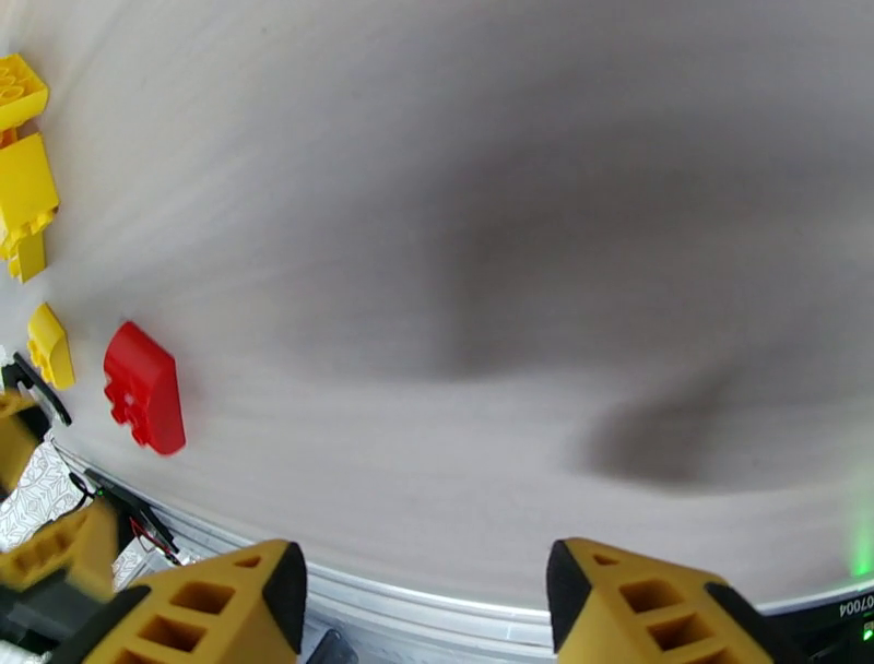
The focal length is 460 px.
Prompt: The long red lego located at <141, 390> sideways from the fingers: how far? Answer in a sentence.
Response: Seen from the wrist camera, the long red lego located at <141, 390> is offset from the fingertips by 4.5 in left.

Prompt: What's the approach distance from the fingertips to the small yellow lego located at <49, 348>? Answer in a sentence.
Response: The remaining forward travel before the fingers are even with the small yellow lego located at <49, 348> is 4.8 in.

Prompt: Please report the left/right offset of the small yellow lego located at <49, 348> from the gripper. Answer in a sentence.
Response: Lining my fingers up with the small yellow lego located at <49, 348> takes a sideways move of 9.5 in left.

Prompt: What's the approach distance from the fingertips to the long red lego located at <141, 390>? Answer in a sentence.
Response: The gripper's remaining advance to be level with the long red lego located at <141, 390> is 2.6 in.

